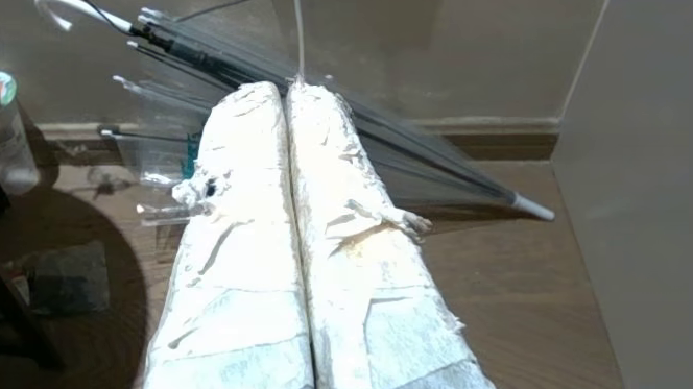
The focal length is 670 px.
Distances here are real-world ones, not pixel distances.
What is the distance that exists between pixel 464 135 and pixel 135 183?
495 mm

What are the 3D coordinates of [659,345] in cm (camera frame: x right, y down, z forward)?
(31.5, 15.4, 77.3)

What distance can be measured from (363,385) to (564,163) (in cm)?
98.2

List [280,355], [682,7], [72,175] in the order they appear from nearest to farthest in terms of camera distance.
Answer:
[280,355]
[682,7]
[72,175]

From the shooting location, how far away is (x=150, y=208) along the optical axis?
2.683ft

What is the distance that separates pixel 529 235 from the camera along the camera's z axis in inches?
37.78

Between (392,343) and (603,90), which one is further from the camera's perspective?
(603,90)

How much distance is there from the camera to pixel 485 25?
0.87 metres

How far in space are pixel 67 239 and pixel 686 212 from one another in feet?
2.46

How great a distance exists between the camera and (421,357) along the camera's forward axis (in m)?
0.07

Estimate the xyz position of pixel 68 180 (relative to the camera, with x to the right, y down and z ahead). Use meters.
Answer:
(-0.430, -0.019, 0.986)

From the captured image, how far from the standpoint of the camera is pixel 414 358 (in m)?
0.07

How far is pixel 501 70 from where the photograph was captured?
0.94 meters

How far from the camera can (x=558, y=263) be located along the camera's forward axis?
939mm

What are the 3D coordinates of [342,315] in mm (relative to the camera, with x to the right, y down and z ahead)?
(-1, 13, 74)

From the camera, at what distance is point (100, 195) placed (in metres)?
0.97

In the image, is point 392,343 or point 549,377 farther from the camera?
point 549,377

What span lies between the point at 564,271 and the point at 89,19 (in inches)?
26.83

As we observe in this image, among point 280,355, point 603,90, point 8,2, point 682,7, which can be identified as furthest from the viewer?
point 603,90

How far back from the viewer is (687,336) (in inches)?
28.26

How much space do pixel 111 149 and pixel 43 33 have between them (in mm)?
230

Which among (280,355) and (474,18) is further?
(474,18)

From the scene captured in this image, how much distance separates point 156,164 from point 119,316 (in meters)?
0.20
